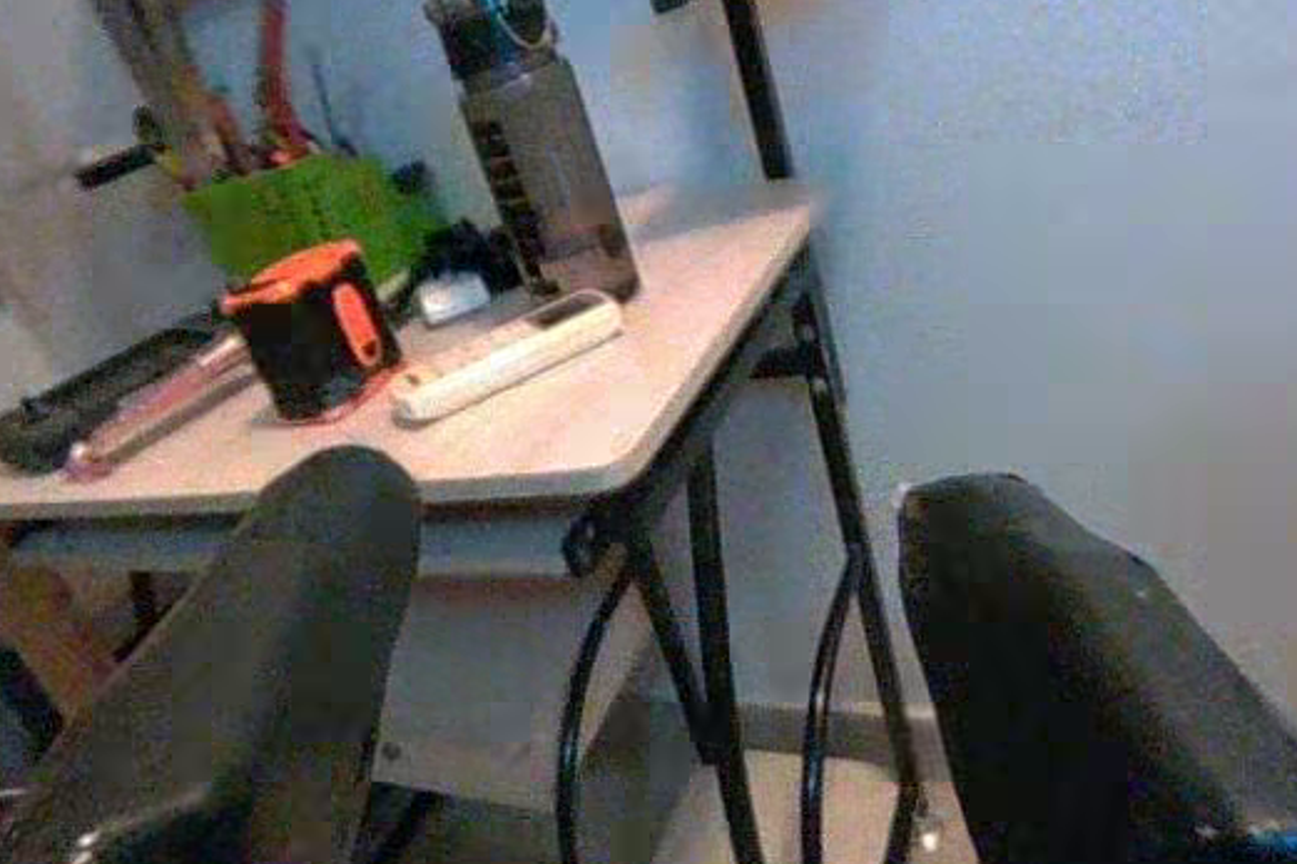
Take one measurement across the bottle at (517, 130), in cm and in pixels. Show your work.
True size ≈ 6.8 cm
Edges: (476, 145), (584, 107)
Size in the image = √((584 − 476)² + (145 − 107)²) = 114 px
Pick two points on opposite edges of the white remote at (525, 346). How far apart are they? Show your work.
True size ≈ 13.9 cm
Edges: (393, 406), (616, 306)
Size in the image = √((616 − 393)² + (406 − 306)²) = 244 px
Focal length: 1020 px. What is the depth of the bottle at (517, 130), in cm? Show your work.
Depth = focal length × true size / size in the image = 1020 × 6.8 / 114 = 60.8 cm
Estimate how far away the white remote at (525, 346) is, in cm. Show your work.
Depth = focal length × true size / size in the image = 1020 × 13.9 / 244 = 58.1 cm
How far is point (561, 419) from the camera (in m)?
0.512
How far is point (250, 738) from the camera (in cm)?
6.2
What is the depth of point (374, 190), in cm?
87.9
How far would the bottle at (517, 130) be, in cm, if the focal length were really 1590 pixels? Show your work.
Depth = focal length × true size / size in the image = 1590 × 6.8 / 114 = 94.8 cm
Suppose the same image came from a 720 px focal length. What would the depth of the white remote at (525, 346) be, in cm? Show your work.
Depth = focal length × true size / size in the image = 720 × 13.9 / 244 = 41.0 cm
